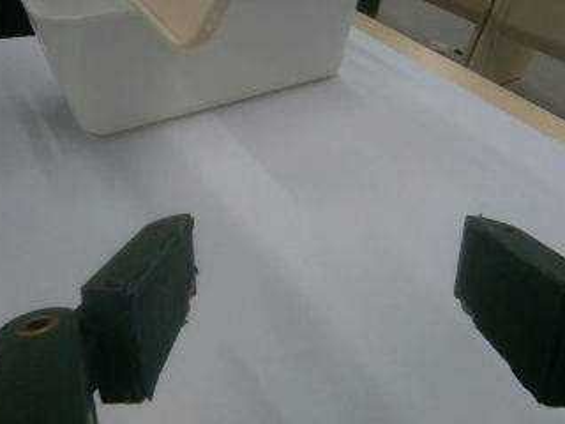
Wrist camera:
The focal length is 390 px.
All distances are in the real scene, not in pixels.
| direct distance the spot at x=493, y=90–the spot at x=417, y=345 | 39 cm. |
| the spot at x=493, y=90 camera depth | 47 cm. |
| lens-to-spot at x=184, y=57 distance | 30 cm. |
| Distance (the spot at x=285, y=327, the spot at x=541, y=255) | 15 cm. |
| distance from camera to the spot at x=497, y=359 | 20 cm. |
